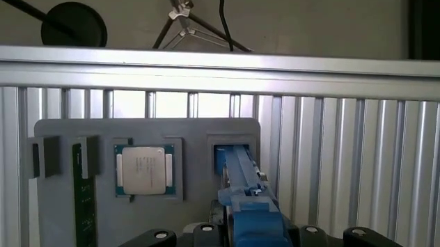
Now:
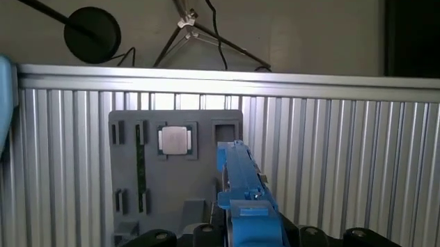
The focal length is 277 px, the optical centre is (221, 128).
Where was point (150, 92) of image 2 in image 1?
[105, 89]
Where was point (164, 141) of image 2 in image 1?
[126, 172]
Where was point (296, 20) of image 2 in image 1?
[307, 17]
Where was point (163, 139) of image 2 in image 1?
[125, 169]
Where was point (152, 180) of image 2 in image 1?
[107, 237]
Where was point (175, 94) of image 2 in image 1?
[147, 92]
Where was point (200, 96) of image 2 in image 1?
[189, 95]
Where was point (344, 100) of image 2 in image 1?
[423, 103]
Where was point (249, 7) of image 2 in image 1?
[254, 2]
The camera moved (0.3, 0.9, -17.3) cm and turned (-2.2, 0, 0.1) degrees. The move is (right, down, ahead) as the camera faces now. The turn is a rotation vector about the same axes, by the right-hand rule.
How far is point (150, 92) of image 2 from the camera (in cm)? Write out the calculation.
Same point in image 1: (105, 89)
Lens distortion: small
With the camera's turn undone = (105, 89) rotated by (2.2, 0, -0.1) degrees = (104, 78)
Shift in x = 104 − 150 = -46 px
Pixels from centre = 104 − 221 = -117 px
Depth = (focal length × move right − pixels from centre × move ahead) / shift = (277 × 0.3 − (-117) × (-17.3)) / (-46) = (83.1 − 2024.1) / (-46) = -1941 / (-46) = 42.2 cm
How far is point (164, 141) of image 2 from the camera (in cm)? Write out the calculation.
Same point in image 1: (126, 172)
Lens distortion: small
With the camera's turn undone = (126, 172) rotated by (2.2, 0, -0.1) degrees = (127, 161)
Shift in x = 127 − 164 = -37 px
Pixels from centre = 127 − 221 = -94 px
Depth = (focal length × move right − pixels from centre × move ahead) / shift = (277 × 0.3 − (-94) × (-17.3)) / (-37) = (83.1 − 1626.2) / (-37) = -1543.1 / (-37) = 41.7 cm
